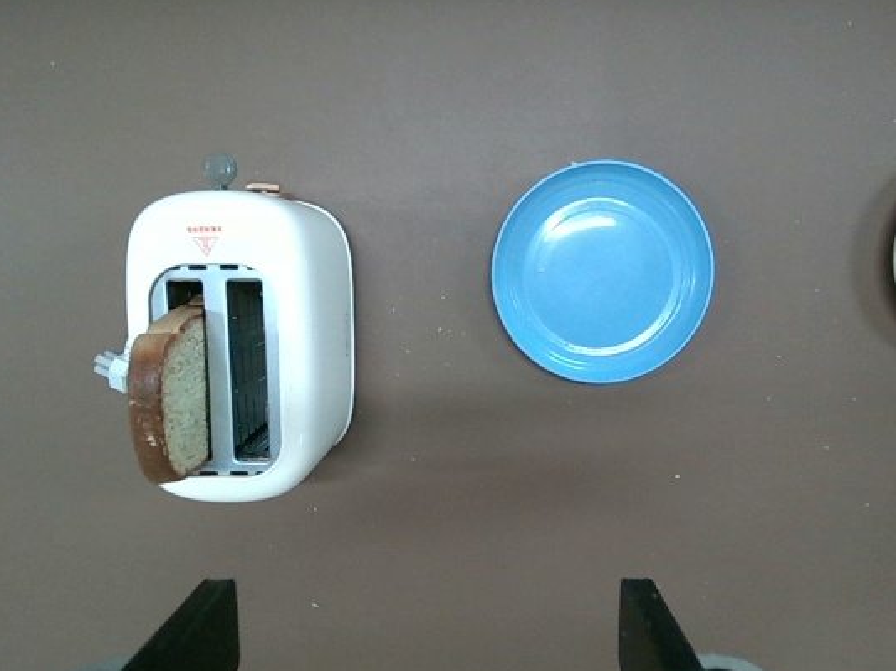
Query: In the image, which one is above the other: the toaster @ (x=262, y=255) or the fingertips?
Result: The toaster @ (x=262, y=255) appears above the fingertips in the image.
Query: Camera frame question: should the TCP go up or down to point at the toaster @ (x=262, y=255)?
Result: Go up.
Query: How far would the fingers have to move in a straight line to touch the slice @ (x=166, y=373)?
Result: Distance is 288 millimeters.
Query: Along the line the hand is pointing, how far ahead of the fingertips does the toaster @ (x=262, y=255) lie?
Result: 286 millimeters.
